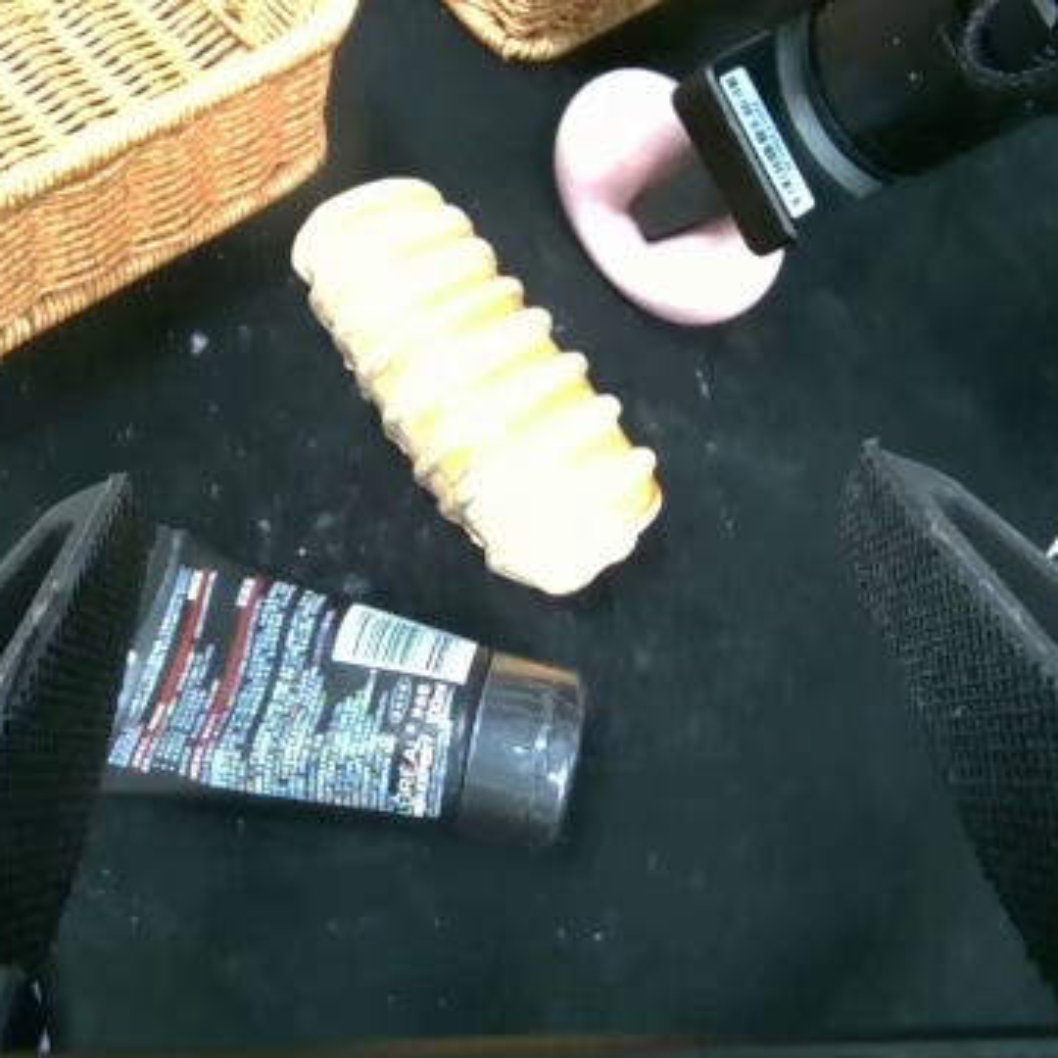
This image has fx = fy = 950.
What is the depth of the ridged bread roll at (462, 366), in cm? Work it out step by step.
Actual size ~ 14.2 cm
Endpoints: (338, 197), (607, 564)
Size in the image = sqrt((607 - 338)**2 + (564 - 197)**2) = 455 px
Distance from the camera = focal length * actual size / size in the image = 950 * 14.2 / 455 = 29.6 cm
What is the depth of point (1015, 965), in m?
0.288
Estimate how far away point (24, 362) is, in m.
0.293
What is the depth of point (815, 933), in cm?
27.9
